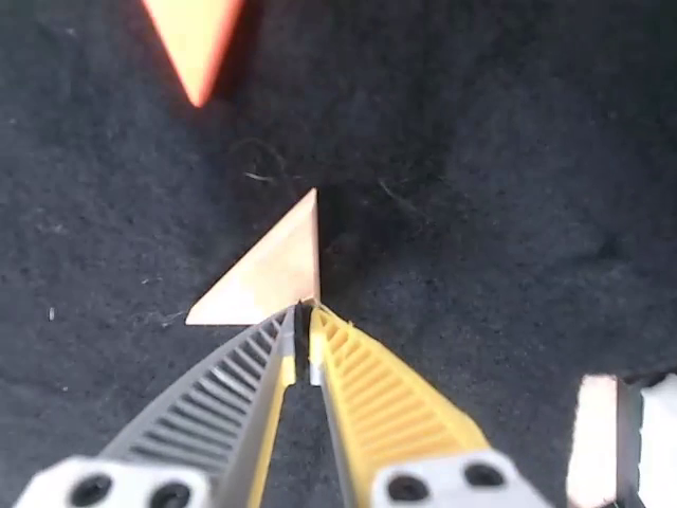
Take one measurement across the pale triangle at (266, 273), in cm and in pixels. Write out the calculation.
Physical size ≈ 1.7 cm
Edge pixels: (247, 253), (295, 302)
Size in the image = √((295 − 247)² + (302 − 253)²) = 69 px
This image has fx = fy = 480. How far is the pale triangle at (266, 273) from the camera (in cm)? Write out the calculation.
Distance = focal length × physical size / size in the image = 480 × 1.7 / 69 = 11.8 cm
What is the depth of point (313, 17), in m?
0.09
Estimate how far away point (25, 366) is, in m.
0.14
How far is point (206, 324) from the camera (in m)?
0.13
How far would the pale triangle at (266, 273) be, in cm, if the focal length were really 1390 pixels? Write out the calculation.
Distance = focal length × physical size / size in the image = 1390 × 1.7 / 69 = 34.2 cm
